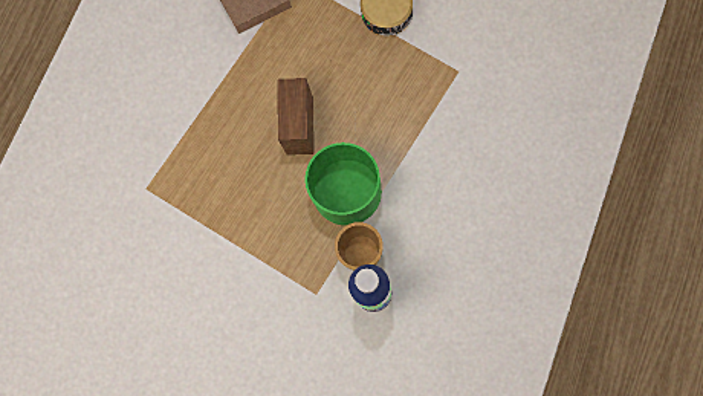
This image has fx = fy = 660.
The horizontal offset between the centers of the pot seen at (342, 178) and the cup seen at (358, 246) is 10 centimetres.
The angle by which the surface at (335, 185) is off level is 0°.
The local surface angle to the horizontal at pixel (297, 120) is 0°.
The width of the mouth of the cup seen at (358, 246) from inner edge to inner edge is 6 centimetres.
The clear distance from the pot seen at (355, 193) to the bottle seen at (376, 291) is 8 centimetres.
